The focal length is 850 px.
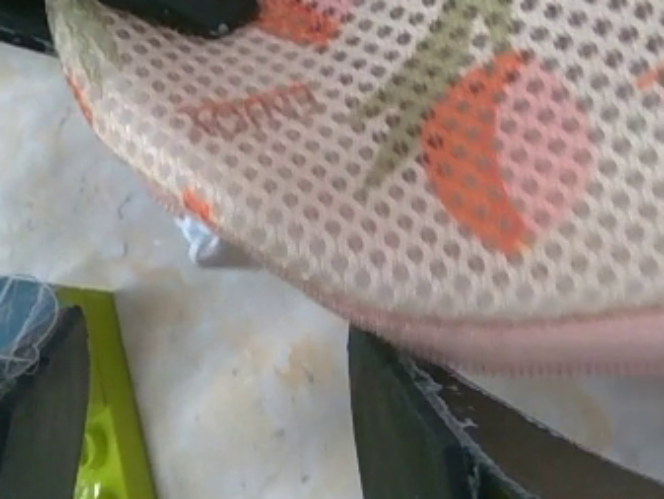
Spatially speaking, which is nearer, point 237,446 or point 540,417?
point 540,417

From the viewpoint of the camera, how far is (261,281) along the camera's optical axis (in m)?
0.197

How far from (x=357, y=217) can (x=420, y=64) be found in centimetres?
2.5

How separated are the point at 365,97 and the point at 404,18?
0.013 metres

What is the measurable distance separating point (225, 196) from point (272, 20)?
0.109 feet

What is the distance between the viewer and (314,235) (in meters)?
0.115

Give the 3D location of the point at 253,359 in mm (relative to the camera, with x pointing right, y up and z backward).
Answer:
(-19, -25, -196)

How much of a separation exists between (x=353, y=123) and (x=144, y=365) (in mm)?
114

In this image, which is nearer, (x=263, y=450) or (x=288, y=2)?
(x=288, y=2)

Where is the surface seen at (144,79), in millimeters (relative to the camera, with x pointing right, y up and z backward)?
(-28, 25, -122)

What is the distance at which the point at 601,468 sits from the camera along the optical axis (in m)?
0.087

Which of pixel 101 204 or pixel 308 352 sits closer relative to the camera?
pixel 308 352

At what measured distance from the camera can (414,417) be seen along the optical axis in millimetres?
100

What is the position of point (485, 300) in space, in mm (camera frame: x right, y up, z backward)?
(19, -6, -111)

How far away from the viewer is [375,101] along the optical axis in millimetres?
123

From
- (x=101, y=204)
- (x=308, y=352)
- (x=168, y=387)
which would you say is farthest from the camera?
(x=101, y=204)

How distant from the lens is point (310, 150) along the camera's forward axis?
120 mm

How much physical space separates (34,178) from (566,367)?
0.182m

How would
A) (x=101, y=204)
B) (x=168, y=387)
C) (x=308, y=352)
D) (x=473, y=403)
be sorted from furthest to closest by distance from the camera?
1. (x=101, y=204)
2. (x=168, y=387)
3. (x=308, y=352)
4. (x=473, y=403)

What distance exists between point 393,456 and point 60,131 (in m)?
0.169

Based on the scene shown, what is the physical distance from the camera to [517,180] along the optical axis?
0.114 meters

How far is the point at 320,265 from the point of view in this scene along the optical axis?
115mm

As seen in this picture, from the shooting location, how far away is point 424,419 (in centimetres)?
9.8
